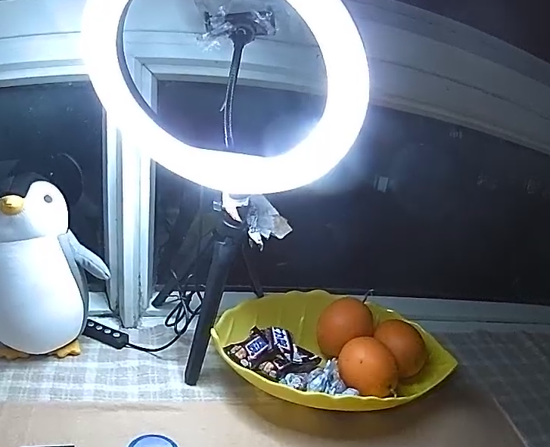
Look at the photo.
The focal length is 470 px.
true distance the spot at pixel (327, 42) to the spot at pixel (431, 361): 15.9 in
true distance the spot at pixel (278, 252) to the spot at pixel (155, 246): 6.9 in
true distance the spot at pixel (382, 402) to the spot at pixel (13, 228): 17.0 in
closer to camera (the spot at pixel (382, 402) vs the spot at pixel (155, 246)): the spot at pixel (382, 402)
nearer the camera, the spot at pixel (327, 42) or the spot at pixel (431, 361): the spot at pixel (327, 42)
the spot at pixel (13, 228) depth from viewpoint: 17.4 in
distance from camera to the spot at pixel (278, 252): 26.3 in
